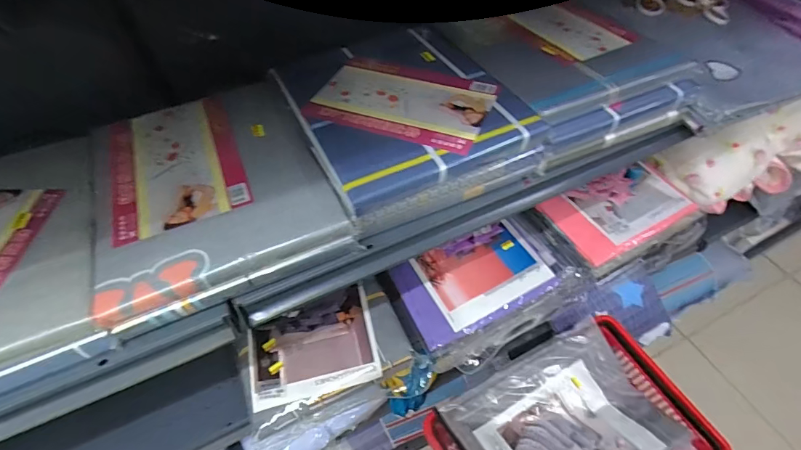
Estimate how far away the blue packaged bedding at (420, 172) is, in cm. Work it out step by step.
Edge pixels: (332, 186), (531, 109)
Real size: about 27.7 cm
Size in the image = sqrt((531 - 332)^2 + (186 - 109)^2) = 213 px
Focal length: about 410 px
Depth = focal length * real size / size in the image = 410 * 27.7 / 213 = 53.3 cm
